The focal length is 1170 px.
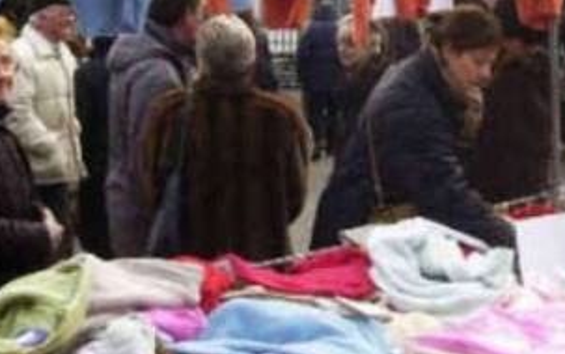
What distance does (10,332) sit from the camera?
91.4 inches

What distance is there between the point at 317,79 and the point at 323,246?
6.76 meters

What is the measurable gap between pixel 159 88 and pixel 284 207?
2.19 ft

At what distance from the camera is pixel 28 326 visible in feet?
7.58

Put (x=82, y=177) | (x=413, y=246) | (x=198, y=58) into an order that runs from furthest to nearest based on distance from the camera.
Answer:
1. (x=82, y=177)
2. (x=198, y=58)
3. (x=413, y=246)

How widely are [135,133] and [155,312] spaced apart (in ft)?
7.28

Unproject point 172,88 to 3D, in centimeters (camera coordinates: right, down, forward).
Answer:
(-42, -34, 447)

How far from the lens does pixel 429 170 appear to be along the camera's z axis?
3.55 m

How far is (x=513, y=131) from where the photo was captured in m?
4.59

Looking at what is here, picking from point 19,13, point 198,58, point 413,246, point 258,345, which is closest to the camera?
point 258,345

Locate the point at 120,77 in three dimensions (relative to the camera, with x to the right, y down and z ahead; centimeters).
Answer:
(-65, -40, 469)

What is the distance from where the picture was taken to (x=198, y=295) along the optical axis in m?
2.62

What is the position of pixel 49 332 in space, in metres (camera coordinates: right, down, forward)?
(-0.44, 0.30, 2.27)

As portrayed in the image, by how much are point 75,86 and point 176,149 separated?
4.33 ft

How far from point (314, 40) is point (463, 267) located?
25.3ft

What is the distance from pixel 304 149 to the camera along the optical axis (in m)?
4.37

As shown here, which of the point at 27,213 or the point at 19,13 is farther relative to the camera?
the point at 19,13

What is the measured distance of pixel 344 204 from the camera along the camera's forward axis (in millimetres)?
3874

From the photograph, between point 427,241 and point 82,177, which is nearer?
point 427,241

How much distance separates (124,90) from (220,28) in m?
0.74

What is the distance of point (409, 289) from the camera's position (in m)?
2.78

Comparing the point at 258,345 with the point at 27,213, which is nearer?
the point at 258,345

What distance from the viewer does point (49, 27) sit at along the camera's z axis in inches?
203
